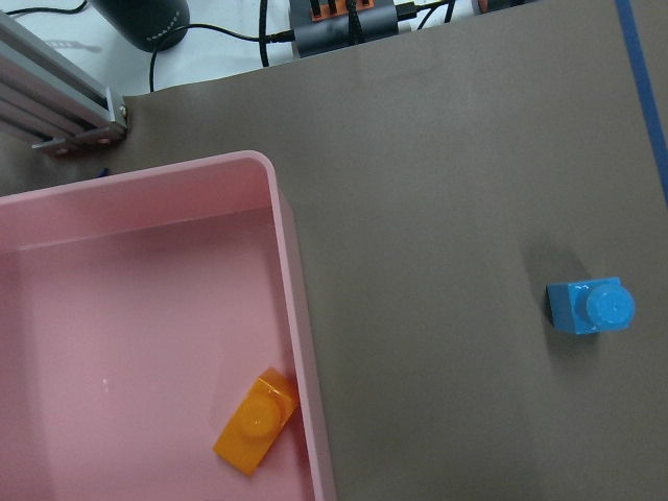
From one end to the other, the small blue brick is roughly 53 mm.
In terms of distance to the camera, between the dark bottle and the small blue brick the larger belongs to the dark bottle.
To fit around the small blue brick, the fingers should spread 32 mm.
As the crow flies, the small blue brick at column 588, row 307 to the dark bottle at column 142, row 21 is 434 mm.
